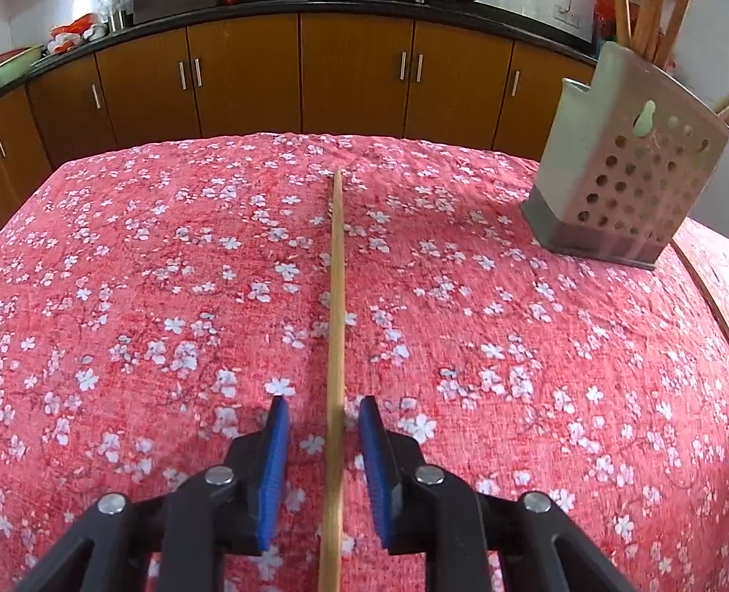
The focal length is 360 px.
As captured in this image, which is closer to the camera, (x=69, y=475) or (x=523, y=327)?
(x=69, y=475)

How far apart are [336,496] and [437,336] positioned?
8.2cm

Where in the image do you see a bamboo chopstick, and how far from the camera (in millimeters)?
(336, 350), 142 millimeters

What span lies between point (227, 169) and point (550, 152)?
22.8cm

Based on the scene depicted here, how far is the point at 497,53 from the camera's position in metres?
1.012

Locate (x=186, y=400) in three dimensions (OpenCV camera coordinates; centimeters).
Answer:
(-6.8, 4.0, 12.2)

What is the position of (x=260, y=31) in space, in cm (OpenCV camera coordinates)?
(-30.3, -87.5, 89.9)

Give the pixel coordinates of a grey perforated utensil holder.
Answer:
(617, 175)

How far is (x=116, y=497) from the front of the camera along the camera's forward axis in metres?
0.056

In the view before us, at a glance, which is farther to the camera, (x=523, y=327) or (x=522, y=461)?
(x=523, y=327)

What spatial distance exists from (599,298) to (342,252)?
160mm

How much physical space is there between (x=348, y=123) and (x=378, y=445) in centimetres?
129.6

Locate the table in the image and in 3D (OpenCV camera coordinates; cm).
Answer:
(93, 292), at (-14.5, -0.5, 15.3)

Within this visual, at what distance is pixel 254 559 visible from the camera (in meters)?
0.086

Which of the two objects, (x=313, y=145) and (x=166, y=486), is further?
(x=313, y=145)

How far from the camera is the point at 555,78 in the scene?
106.9 centimetres

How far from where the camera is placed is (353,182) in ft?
0.789

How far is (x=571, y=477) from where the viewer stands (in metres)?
0.114

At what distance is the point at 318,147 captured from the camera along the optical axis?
0.271 meters

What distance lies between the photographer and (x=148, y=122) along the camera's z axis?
1.050 metres
